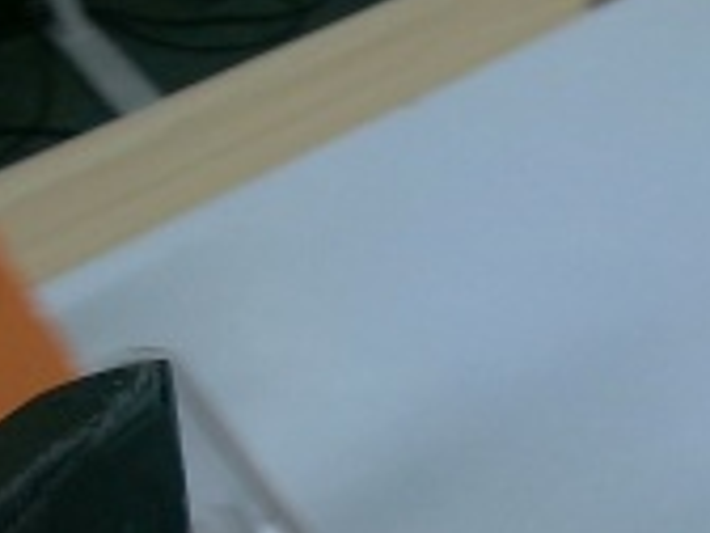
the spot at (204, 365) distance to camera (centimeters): 32.0
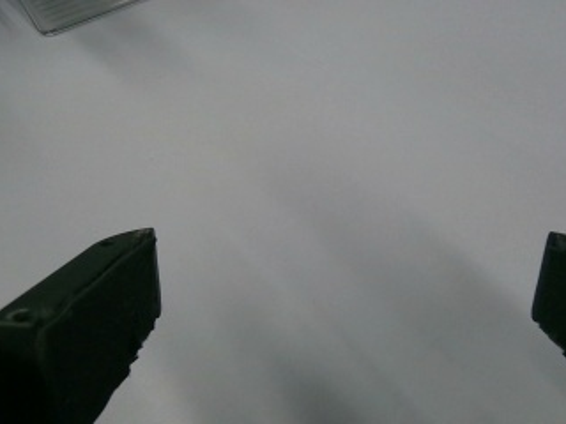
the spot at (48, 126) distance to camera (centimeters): 23.1
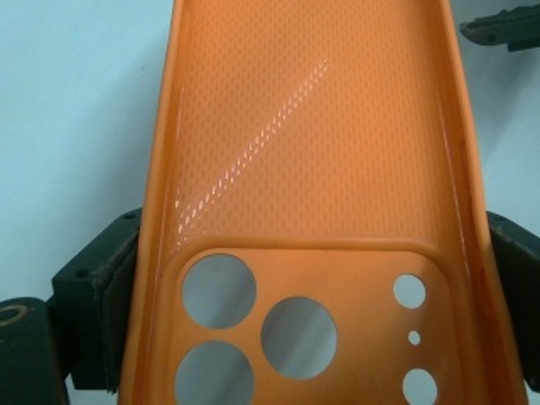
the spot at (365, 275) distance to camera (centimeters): 8.4
